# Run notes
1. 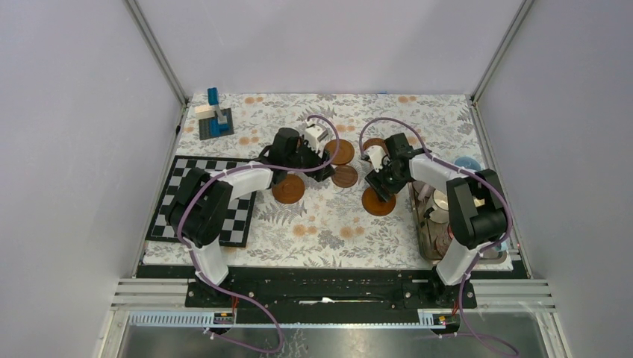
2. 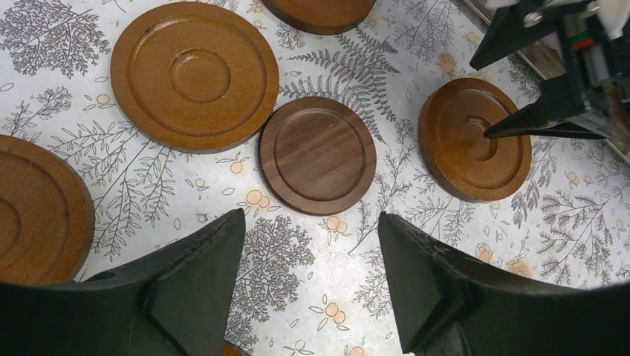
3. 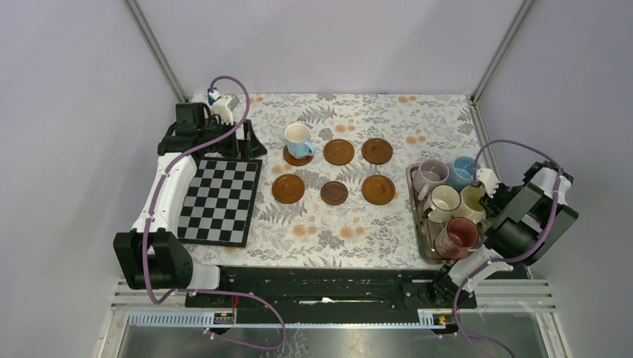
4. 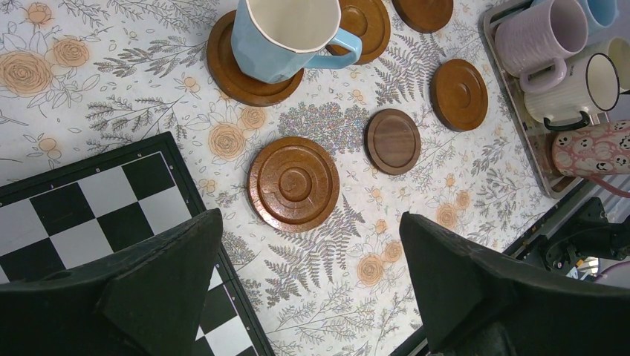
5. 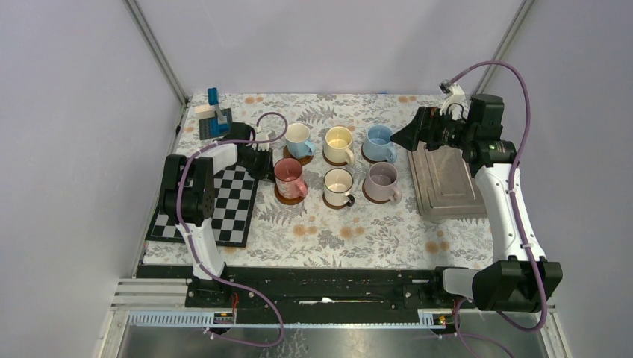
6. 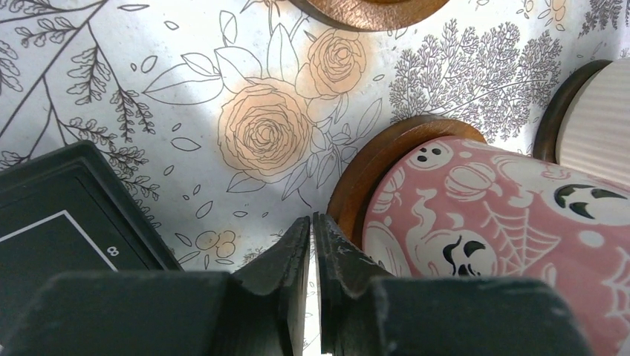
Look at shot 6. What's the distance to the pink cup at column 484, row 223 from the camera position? 10.4 centimeters.
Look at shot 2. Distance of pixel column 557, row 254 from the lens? 28.6 centimeters.
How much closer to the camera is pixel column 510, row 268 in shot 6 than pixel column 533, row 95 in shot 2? 21.9 centimeters.
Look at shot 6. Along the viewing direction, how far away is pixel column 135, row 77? 10.1 centimeters.
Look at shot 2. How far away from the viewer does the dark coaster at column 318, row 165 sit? 23.4 centimeters.
